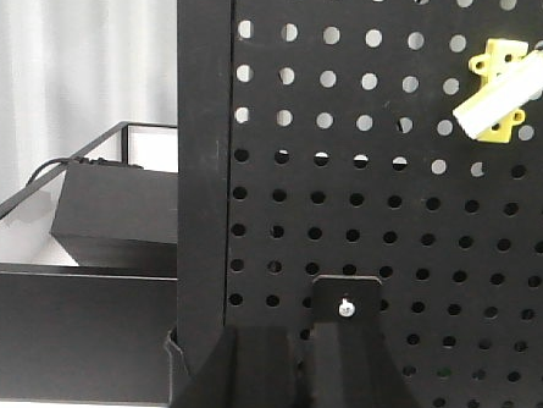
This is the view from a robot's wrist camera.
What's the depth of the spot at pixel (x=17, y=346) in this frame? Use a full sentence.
In this image, the depth of the spot at pixel (x=17, y=346) is roughly 11.8 inches.
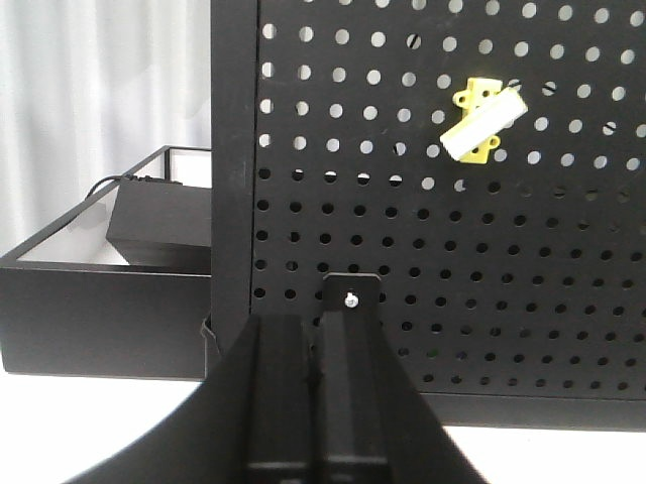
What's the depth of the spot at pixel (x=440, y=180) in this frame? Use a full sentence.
In this image, the depth of the spot at pixel (x=440, y=180) is roughly 9.4 inches.
